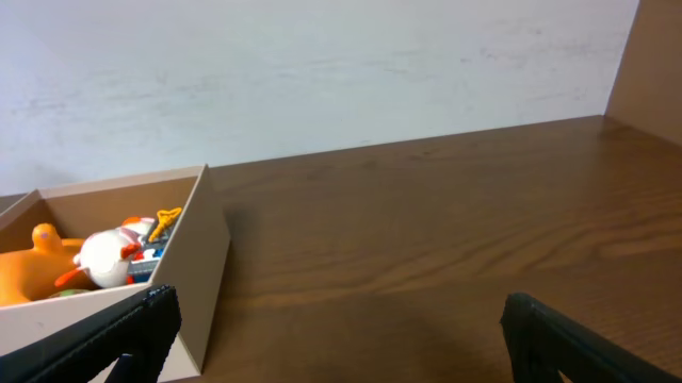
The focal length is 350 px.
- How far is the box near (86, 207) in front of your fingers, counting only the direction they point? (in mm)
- 259 mm
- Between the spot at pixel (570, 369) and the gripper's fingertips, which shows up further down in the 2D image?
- the spot at pixel (570, 369)
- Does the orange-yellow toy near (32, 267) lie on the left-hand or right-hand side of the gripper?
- left
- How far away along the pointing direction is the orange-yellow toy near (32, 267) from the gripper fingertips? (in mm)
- 156 mm
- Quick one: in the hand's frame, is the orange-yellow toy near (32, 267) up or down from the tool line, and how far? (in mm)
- down: 104 mm
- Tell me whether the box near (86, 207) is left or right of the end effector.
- left
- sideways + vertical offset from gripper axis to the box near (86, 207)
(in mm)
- left: 276 mm, down: 103 mm
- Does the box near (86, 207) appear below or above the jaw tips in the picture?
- above
